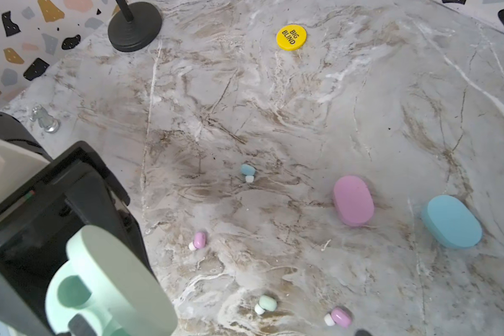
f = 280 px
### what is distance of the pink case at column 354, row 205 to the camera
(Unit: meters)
0.348 m

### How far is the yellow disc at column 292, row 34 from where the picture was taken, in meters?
0.487 m

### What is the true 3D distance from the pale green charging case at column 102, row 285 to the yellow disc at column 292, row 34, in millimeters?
505 mm

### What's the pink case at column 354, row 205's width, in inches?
1.8 in

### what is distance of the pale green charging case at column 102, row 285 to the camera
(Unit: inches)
4.3 in

